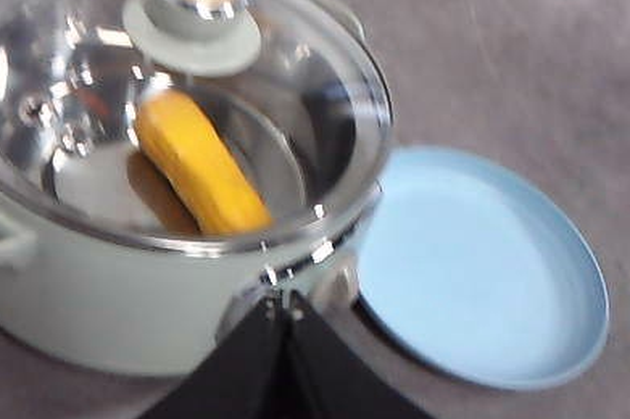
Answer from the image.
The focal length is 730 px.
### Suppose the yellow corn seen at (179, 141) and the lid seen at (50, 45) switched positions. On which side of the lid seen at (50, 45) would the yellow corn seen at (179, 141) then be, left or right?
left

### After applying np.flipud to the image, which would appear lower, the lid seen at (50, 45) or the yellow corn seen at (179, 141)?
the lid

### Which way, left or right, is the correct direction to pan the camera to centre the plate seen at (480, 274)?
right

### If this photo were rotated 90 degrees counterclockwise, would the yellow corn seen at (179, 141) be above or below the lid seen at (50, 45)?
above

